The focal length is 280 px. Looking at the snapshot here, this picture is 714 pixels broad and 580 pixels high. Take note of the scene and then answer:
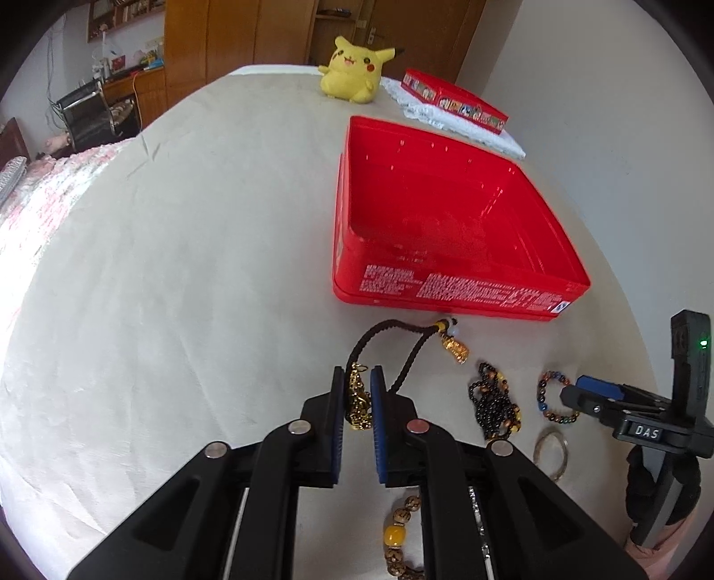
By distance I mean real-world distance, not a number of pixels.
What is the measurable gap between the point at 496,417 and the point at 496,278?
0.345 feet

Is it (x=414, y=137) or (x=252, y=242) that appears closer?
(x=252, y=242)

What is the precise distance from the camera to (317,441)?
0.071m

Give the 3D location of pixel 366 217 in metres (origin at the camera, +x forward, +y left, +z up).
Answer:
(0.271, -0.009, 0.089)

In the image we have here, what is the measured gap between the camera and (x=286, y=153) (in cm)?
31.2

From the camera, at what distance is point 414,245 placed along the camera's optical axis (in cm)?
26.3

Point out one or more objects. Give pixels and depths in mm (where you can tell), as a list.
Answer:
- brown bead bracelet (397, 535)
- dark cord (388, 339)
- gold pendant (454, 350): 207 mm
- pale cloth (178, 267): 196 mm
- red tin (450, 285): 193 mm
- white cloth (469, 131): 513 mm

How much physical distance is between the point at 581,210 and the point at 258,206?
1.320 m

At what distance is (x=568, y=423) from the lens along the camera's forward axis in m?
0.190

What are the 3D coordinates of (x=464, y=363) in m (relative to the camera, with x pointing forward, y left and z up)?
(0.205, -0.086, -0.048)

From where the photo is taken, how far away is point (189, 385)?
0.501 ft

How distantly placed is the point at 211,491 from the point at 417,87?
0.810 metres

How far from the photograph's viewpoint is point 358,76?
0.422m

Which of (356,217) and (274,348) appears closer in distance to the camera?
(274,348)

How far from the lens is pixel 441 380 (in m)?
0.193

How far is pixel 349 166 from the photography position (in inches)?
7.90

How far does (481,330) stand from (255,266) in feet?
0.662

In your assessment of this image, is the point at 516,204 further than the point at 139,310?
Yes
